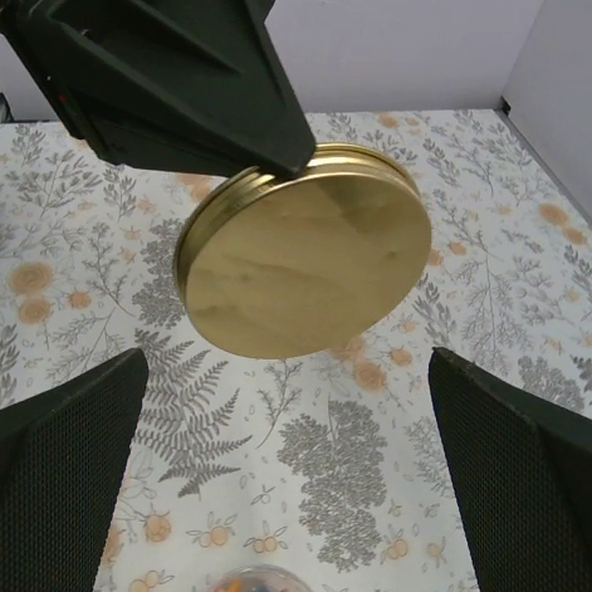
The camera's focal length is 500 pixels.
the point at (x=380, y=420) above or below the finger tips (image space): below
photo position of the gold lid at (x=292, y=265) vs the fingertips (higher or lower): higher
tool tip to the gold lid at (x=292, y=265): 2.8 centimeters
